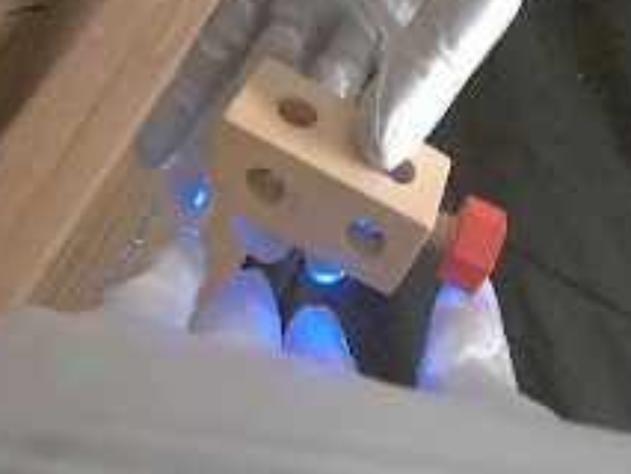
Estimate the true distance between the block at (333, 182) and pixel (413, 45). I need it in meters.
Around 0.046 meters, point to point.
Which one is deeper in the image, the block at (333, 182) or pixel (502, 134)?
Pixel (502, 134) lies farther out.
what is distance of pixel (10, 158) to the camera
I need it in meters.
I'd estimate 0.307 meters.
